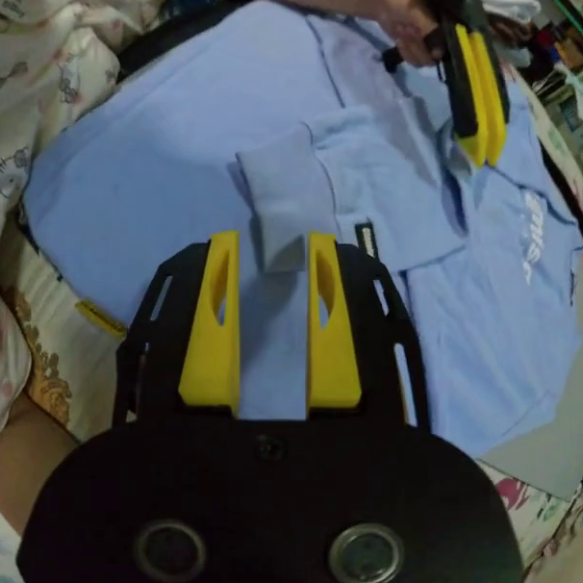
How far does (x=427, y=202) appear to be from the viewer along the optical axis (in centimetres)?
36.6

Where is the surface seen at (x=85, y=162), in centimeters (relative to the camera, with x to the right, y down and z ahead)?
(-24.7, -14.4, 24.2)

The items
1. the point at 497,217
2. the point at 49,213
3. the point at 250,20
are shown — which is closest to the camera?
the point at 49,213

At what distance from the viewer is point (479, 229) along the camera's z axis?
0.410 metres

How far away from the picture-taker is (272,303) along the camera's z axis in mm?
294

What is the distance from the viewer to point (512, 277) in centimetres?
43.0

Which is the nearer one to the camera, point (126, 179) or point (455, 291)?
point (126, 179)

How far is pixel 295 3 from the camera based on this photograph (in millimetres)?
331

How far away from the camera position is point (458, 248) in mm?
389

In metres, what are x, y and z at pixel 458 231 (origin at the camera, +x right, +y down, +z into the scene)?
(0.270, -0.086, 0.388)

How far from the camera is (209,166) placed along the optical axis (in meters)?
0.286

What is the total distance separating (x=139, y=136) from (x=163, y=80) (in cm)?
9.9

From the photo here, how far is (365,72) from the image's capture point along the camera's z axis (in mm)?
367

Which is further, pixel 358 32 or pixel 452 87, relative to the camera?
pixel 358 32

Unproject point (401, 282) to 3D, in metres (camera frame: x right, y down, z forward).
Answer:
(0.146, -0.009, 0.349)

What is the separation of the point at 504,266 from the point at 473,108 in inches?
12.13

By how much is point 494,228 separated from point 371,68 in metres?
0.371

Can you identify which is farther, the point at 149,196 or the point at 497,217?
the point at 497,217

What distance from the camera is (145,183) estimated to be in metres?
0.265

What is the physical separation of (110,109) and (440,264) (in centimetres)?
51.0

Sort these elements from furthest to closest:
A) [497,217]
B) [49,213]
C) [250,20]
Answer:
[497,217]
[250,20]
[49,213]

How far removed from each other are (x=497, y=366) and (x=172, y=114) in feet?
2.101

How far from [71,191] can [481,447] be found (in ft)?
2.345
